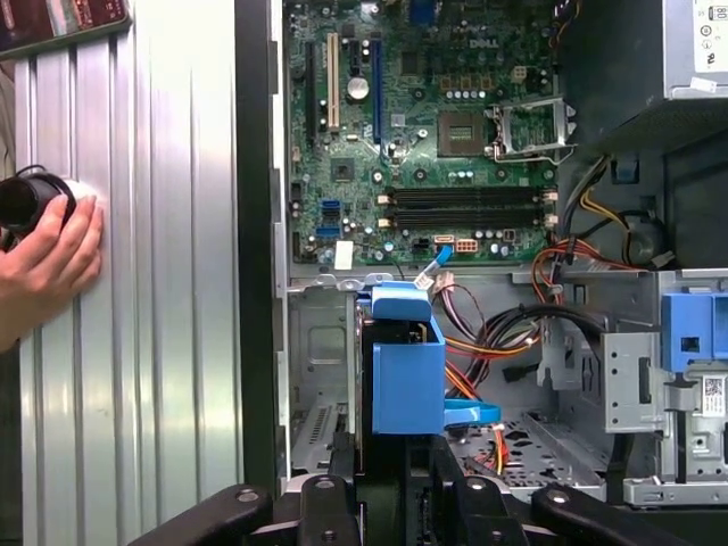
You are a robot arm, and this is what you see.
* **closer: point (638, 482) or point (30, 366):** Point (638, 482).
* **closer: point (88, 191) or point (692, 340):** Point (692, 340).
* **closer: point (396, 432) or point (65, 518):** Point (396, 432).
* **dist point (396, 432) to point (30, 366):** 463 millimetres.
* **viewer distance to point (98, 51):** 437 millimetres.
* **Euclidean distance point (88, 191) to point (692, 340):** 508 millimetres.
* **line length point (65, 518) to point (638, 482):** 500 millimetres.
